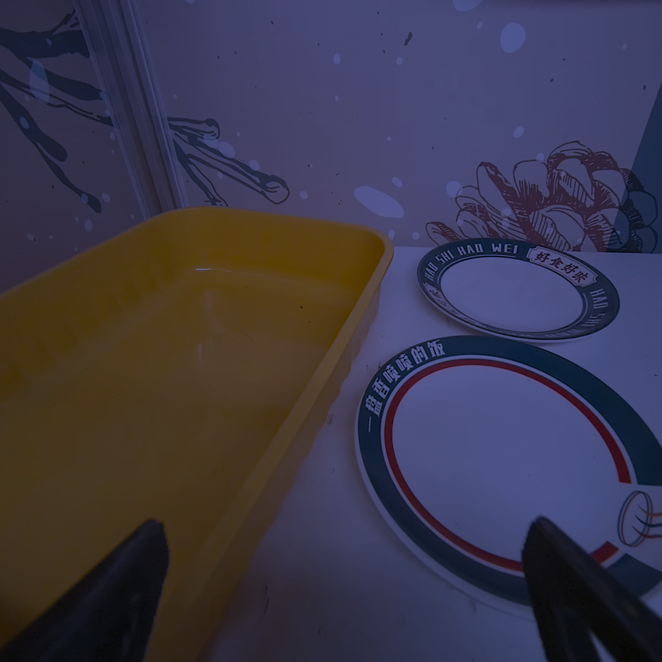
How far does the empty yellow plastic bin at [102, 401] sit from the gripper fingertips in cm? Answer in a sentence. Right now, the empty yellow plastic bin at [102, 401] is 25 cm from the gripper tips.
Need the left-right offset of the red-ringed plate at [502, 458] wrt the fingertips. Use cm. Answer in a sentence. The horizontal offset in the image from the tool tip to the red-ringed plate at [502, 458] is 10 cm to the right.
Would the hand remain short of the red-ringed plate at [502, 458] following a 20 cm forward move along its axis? nope
